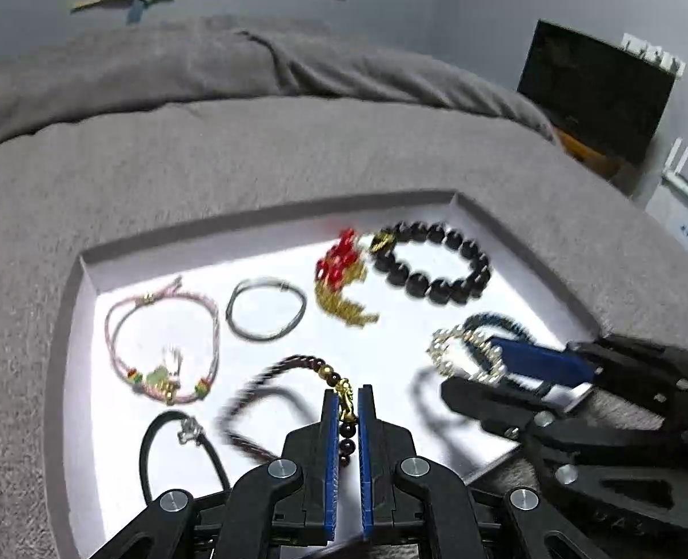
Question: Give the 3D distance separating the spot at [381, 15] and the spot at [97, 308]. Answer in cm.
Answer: 249.2 cm

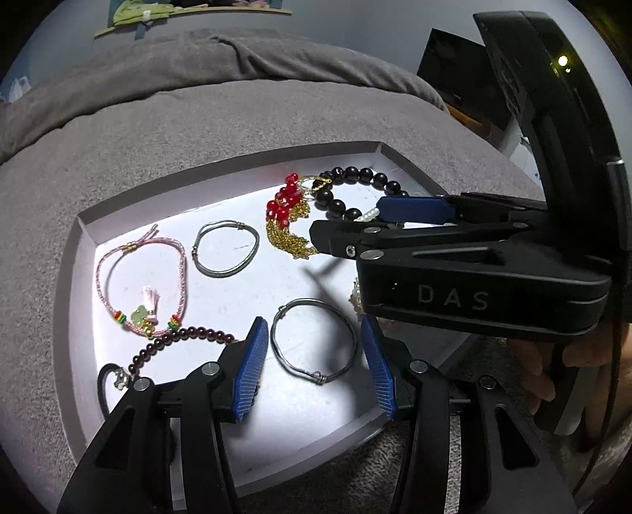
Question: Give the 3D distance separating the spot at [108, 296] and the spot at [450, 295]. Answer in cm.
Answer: 18.7 cm

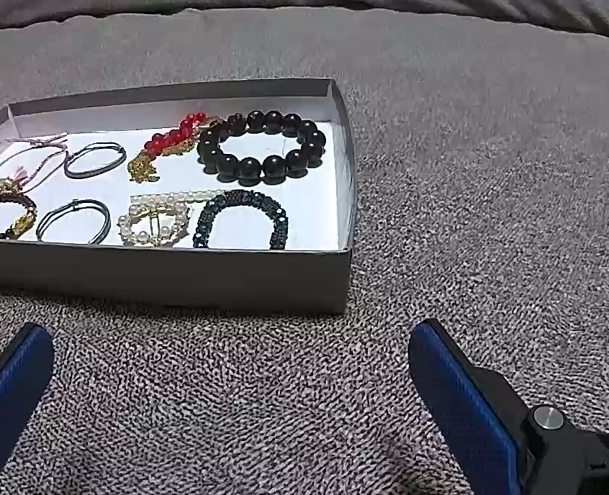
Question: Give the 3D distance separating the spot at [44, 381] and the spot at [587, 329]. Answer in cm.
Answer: 21.5 cm

